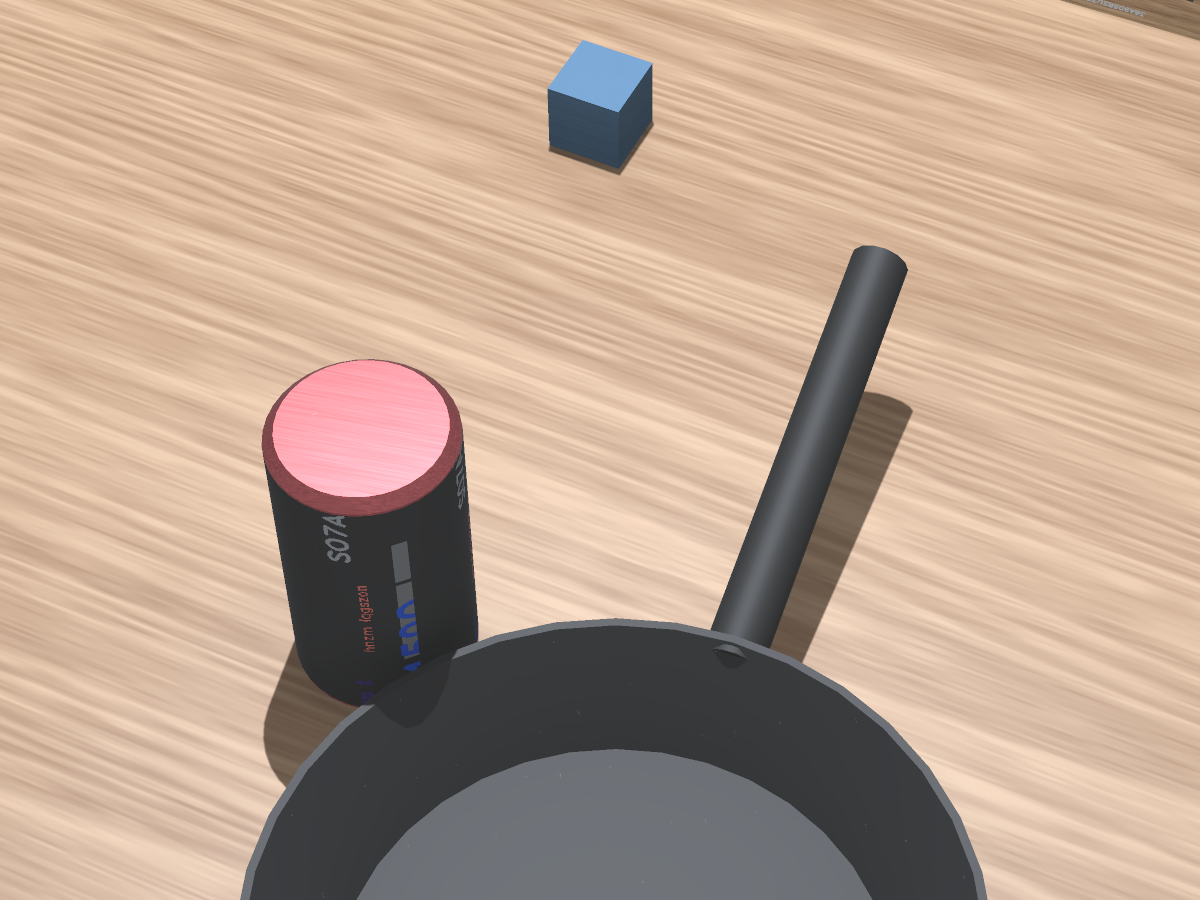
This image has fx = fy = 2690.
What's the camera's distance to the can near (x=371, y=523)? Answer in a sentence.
The depth is 866 millimetres.
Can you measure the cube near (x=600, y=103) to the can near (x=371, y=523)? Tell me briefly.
Somewhere around 298 millimetres.
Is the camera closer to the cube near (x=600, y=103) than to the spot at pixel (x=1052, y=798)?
No.
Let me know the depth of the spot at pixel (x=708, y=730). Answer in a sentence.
That's 931 millimetres.
